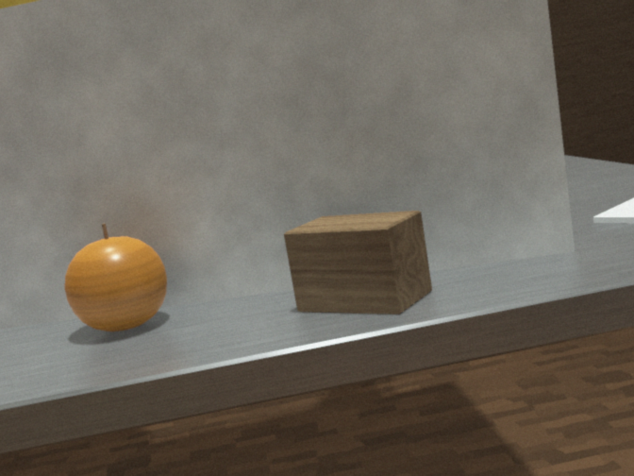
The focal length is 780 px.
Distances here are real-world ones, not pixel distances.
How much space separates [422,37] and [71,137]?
0.24 m

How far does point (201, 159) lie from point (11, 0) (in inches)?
22.61

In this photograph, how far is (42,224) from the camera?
0.54 m

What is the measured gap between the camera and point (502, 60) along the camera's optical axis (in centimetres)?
49.2

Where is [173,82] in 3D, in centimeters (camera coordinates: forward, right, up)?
(51.5, -9.6, 10.3)

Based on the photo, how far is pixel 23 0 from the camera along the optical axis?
95.2 cm

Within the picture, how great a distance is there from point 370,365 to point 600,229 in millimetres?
233

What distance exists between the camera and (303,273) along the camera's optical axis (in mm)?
468

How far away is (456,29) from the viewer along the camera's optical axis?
0.49 metres

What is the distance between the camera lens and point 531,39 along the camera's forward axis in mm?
488

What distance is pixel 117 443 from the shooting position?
202.0 centimetres

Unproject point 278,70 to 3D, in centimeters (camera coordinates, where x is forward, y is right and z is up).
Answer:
(50.6, -2.5, 10.9)

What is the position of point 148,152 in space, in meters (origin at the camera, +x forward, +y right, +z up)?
(0.526, -0.115, 0.058)

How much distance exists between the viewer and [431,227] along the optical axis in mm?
518

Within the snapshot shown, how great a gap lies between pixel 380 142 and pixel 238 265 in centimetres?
12.9

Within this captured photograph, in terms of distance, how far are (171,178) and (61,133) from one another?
0.08 meters

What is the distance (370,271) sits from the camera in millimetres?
443

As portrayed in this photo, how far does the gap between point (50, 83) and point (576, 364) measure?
1.80 meters
